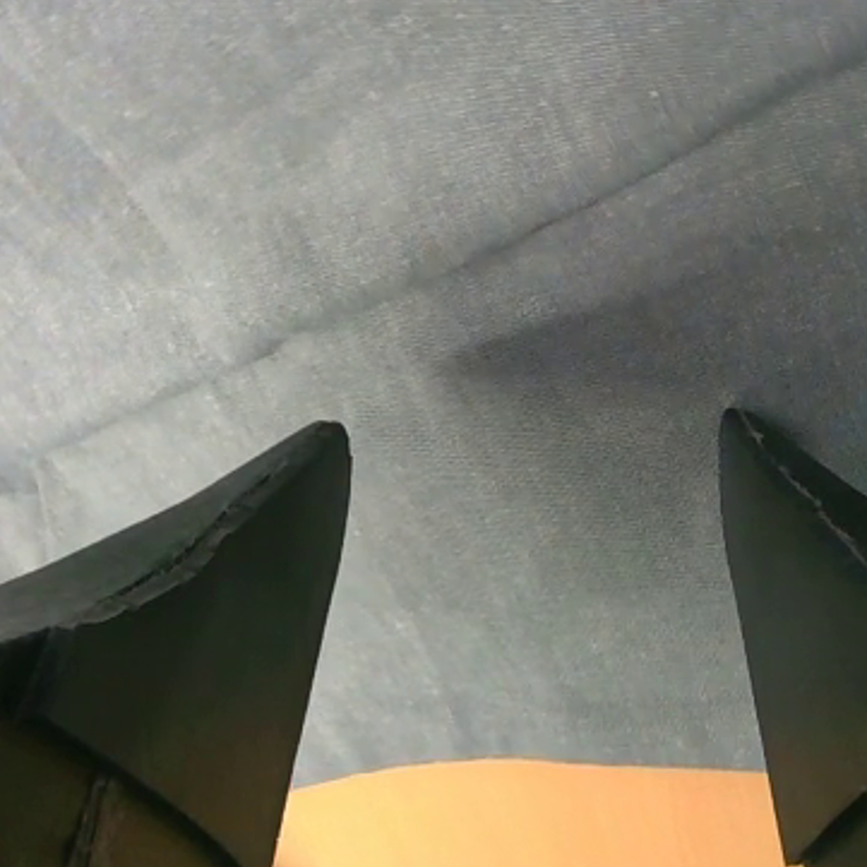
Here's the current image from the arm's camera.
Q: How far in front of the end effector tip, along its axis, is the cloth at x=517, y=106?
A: Moving straight along its axis, the tool tip reaches the level of the cloth at x=517, y=106 after 1.2 in.
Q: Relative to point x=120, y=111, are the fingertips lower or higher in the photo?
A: The fingertips are lower in the photo.
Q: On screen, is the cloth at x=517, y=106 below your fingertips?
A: No.
